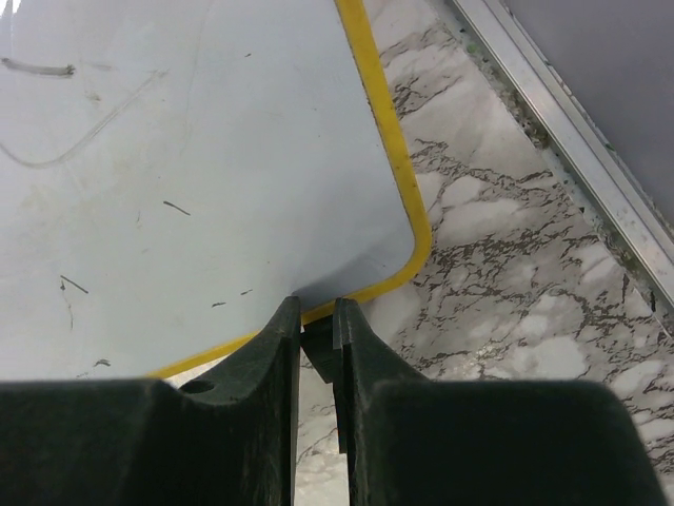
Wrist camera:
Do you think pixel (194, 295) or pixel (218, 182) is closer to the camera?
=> pixel (218, 182)
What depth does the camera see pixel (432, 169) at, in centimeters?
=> 17.0
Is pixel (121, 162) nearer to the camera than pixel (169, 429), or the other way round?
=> pixel (169, 429)
